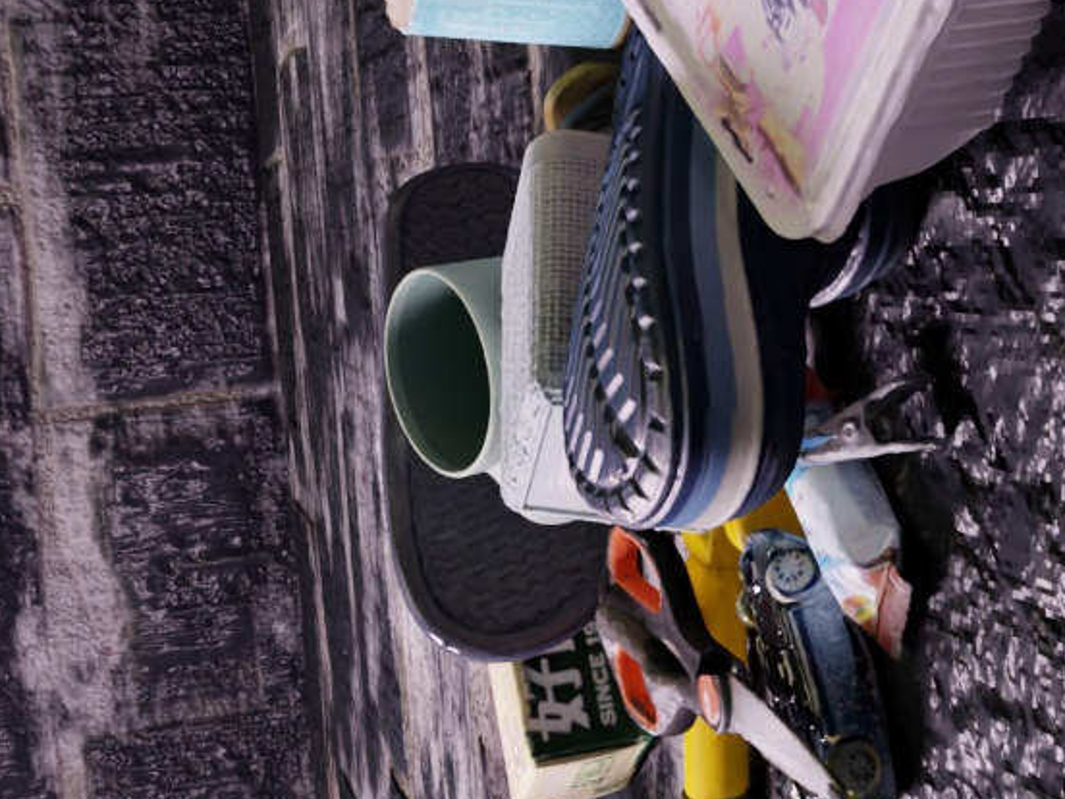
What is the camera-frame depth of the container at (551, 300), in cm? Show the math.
Opposite edges: (551, 129), (549, 524)
Real size parallel to the image plane ≈ 13.9 cm
Size in pixels = √((551 - 549)² + (524 - 129)²) = 395 px
Focal length ≈ 1770 px
Depth = focal length · real size / size in pixels = 1770 · 13.9 / 395 = 62.3 cm
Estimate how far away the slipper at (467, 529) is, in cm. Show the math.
Opposite edges: (410, 178), (527, 656)
Real size parallel to the image plane ≈ 22.8 cm
Size in pixels = √((527 - 410)² + (656 - 178)²) = 492 px
Depth = focal length · real size / size in pixels = 1770 · 22.8 / 492 = 82.0 cm
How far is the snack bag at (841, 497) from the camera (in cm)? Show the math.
Opposite edges: (809, 370), (897, 656)
Real size parallel to the image plane ≈ 9.7 cm
Size in pixels = √((897 - 809)² + (656 - 370)²) = 299 px
Depth = focal length · real size / size in pixels = 1770 · 9.7 / 299 = 57.4 cm
